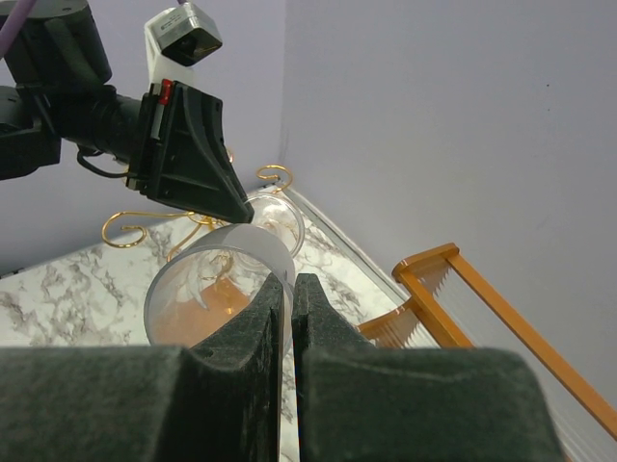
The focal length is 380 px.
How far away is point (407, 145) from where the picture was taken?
0.704m

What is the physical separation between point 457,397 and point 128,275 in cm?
85.7

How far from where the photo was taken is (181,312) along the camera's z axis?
16.2cm

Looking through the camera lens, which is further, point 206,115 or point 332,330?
point 206,115

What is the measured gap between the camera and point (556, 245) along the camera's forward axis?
1.787 feet

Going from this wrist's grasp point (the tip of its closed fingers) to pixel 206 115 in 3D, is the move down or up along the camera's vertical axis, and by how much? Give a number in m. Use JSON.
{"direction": "up", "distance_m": 0.123}

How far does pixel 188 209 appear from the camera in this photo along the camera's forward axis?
329 millimetres

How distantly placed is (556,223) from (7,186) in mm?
924

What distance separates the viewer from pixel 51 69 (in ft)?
0.970

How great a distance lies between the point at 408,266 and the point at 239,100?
609 mm

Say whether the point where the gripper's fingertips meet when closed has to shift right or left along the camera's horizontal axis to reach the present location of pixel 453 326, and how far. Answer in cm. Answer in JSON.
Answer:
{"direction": "right", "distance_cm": 17.3}

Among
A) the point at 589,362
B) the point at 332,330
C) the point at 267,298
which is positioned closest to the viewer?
the point at 332,330

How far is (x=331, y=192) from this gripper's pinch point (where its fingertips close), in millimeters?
811

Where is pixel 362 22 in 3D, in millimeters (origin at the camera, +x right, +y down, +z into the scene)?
(95, -379, 678)

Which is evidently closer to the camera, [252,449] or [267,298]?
[252,449]

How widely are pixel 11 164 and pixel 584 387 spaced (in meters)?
0.600

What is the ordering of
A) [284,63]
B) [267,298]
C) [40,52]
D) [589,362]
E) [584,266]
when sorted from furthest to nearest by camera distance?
[284,63] > [589,362] > [584,266] > [40,52] > [267,298]

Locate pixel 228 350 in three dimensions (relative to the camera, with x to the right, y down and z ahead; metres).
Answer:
(-0.016, 0.024, 0.076)

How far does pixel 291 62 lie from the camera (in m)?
0.879

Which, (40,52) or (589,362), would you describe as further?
(589,362)

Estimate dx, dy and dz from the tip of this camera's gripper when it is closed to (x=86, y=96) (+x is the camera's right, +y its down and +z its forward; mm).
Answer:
(-183, -134, 169)

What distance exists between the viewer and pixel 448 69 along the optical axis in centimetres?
58.5

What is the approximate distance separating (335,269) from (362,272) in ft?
0.207

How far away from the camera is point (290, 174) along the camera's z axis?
1.038 metres

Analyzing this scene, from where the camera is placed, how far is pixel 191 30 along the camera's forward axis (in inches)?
11.61

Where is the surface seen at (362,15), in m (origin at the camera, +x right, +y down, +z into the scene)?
(0.094, -0.388, 0.673)

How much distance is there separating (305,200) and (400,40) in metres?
0.498
